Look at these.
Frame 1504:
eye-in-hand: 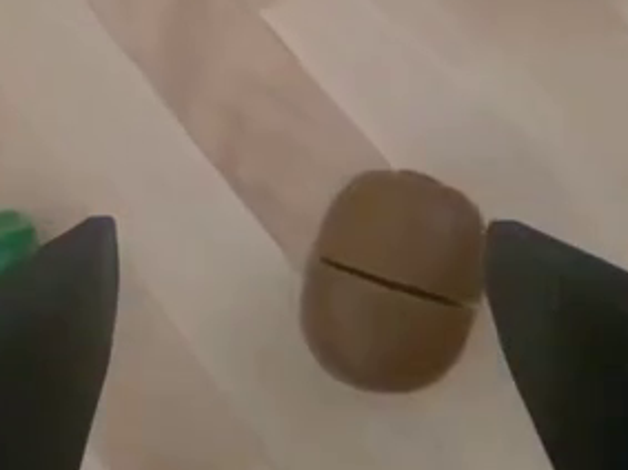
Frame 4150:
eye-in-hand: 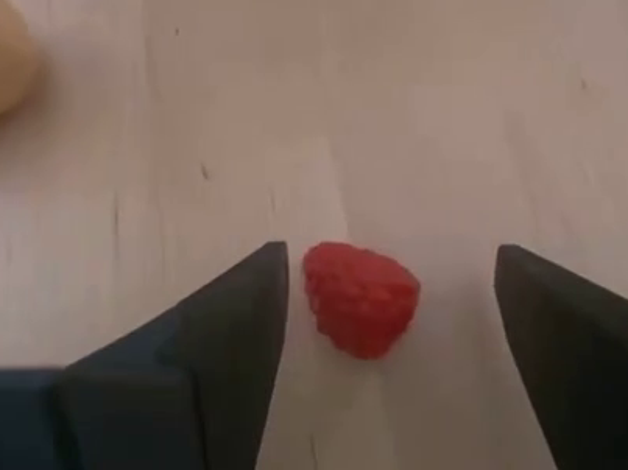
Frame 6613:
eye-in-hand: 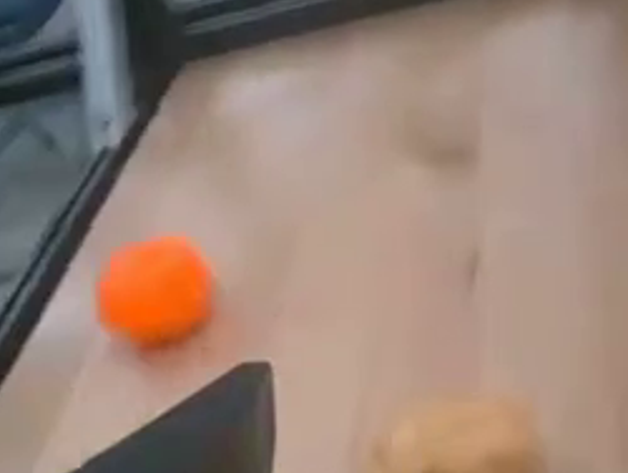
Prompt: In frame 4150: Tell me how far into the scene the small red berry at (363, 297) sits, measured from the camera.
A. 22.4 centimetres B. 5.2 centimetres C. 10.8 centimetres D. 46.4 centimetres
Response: C

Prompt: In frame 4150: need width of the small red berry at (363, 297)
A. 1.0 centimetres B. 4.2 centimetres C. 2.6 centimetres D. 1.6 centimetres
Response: C

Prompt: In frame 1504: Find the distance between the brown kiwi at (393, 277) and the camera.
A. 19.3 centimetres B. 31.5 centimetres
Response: A

